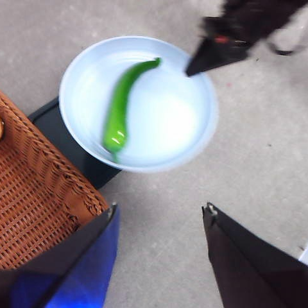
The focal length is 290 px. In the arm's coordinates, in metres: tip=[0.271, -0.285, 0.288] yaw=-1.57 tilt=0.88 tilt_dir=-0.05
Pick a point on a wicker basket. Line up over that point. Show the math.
Wicker basket: pixel (11, 193)
Where the gripper would land: (149, 284)
Gap right in the picture ≈ -0.189 m
Gap up in the picture ≈ 0.110 m
Picture right, in the arm's axes = (cos(yaw), sin(yaw)) = (cos(-1.57), sin(-1.57)) = (0.001, -1.000)
Picture up, in the arm's axes = (-sin(yaw), cos(yaw)) = (1.000, 0.001)
Move = gap right × picture right + gap up × picture up = -0.189 × (0.001, -1.000) + 0.110 × (1.000, 0.001) = (0.110, 0.189) m
Goal = tip + move = (0.271, -0.285) + (0.110, 0.189) = (0.381, -0.096) m
Length of the move = √(0.110² + 0.189²) = 0.219 m
Lined up to begin with (within 0.02 m)? 0.219 ≥ 0.02, so no
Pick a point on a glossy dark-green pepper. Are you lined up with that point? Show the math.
Glossy dark-green pepper: pixel (121, 109)
Where the gripper would land: (149, 284)
Gap right in the picture ≈ -0.038 m
Gap up in the picture ≈ 0.168 m
Picture right, in the arm's axes = (cos(yaw), sin(yaw)) = (cos(-1.57), sin(-1.57)) = (0.001, -1.000)
Picture up, in the arm's axes = (-sin(yaw), cos(yaw)) = (1.000, 0.001)
Move = gap right × picture right + gap up × picture up = -0.038 × (0.001, -1.000) + 0.168 × (1.000, 0.001) = (0.168, 0.038) m
Goal = tip + move = (0.271, -0.285) + (0.168, 0.038) = (0.439, -0.247) m
Length of the move = √(0.168² + 0.038²) = 0.172 m
Lined up (within 0.02 m)? 0.172 ≥ 0.02, so no
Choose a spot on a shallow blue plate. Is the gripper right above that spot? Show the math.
Shallow blue plate: pixel (170, 122)
Where the gripper would land: (149, 284)
Gap right in the picture ≈ 0.020 m
Gap up in the picture ≈ 0.164 m
Picture right, in the arm's axes = (cos(yaw), sin(yaw)) = (cos(-1.57), sin(-1.57)) = (0.001, -1.000)
Picture up, in the arm's axes = (-sin(yaw), cos(yaw)) = (1.000, 0.001)
Move = gap right × picture right + gap up × picture up = 0.020 × (0.001, -1.000) + 0.164 × (1.000, 0.001) = (0.164, -0.020) m
Goal = tip + move = (0.271, -0.285) + (0.164, -0.020) = (0.435, -0.305) m
Length of the move = √(0.164² + (-0.020)²) = 0.165 m
Lined up (within 0.02 m)? 0.165 ≥ 0.02, so no
